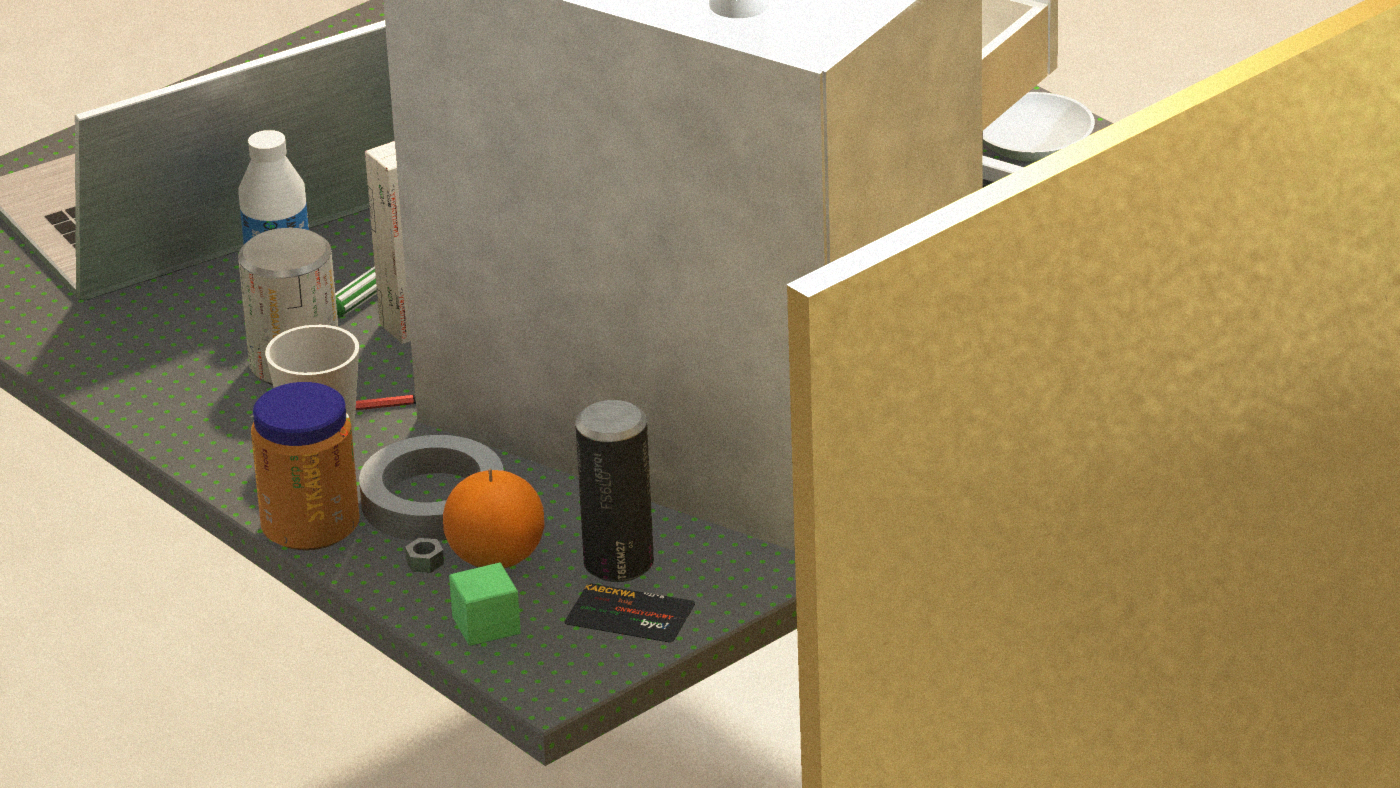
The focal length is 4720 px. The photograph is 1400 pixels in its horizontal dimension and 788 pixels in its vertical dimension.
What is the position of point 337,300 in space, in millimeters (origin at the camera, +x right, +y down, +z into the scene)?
(-297, -77, 3863)

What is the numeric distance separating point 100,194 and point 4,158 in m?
0.308

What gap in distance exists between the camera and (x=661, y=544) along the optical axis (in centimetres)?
358.3

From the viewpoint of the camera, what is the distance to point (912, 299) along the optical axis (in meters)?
2.969

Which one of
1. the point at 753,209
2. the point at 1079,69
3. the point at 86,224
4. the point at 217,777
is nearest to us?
the point at 753,209

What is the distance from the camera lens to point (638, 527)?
3519mm

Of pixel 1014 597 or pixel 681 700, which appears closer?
pixel 1014 597

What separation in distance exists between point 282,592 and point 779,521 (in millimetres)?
1418

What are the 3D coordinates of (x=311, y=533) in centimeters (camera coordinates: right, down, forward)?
(-29.5, 10.6, 357.8)

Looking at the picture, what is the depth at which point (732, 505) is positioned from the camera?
358.4cm

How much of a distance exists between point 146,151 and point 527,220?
1.387ft

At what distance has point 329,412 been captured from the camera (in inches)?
139.77

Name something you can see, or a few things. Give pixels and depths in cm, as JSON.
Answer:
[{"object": "jar", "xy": [304, 466], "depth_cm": 354.5}]

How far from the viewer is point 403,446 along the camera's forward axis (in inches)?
144.32

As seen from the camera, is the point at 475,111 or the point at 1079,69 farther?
the point at 1079,69

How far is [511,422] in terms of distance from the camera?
12.066ft

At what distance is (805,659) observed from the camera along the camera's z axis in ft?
10.049

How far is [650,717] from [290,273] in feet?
3.541
